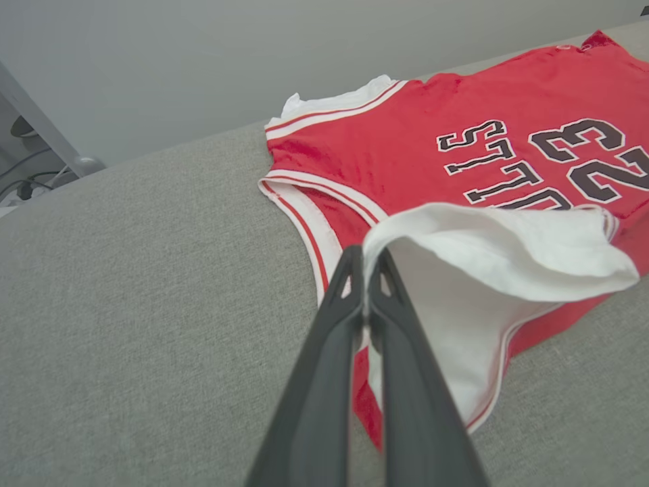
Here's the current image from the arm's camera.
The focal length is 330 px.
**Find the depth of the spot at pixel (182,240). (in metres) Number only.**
0.253

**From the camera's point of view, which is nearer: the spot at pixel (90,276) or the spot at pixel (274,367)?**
spot at pixel (274,367)

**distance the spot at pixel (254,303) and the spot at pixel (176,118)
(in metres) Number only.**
0.425

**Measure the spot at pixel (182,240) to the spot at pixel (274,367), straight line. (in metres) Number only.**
0.124

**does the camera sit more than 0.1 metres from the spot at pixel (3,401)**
Yes

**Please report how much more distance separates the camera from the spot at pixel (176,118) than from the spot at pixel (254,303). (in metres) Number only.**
0.306

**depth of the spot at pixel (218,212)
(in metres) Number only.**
0.264

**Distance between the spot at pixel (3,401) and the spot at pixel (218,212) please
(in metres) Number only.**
0.174

